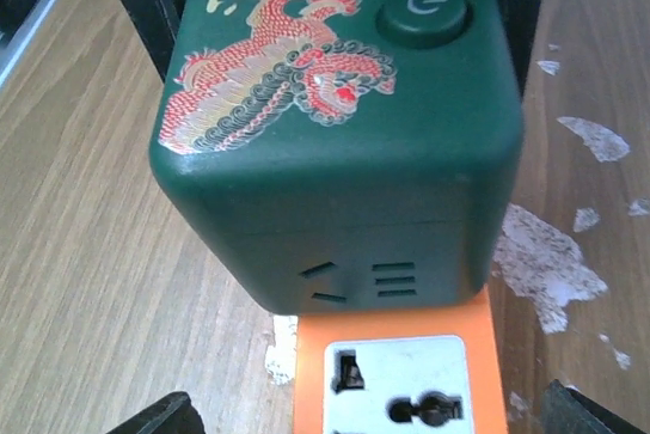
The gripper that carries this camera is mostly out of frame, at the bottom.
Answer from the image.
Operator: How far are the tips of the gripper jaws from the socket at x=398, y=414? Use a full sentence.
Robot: Right now, the socket at x=398, y=414 is 12 mm from the gripper tips.
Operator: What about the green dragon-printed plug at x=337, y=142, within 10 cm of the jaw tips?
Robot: yes
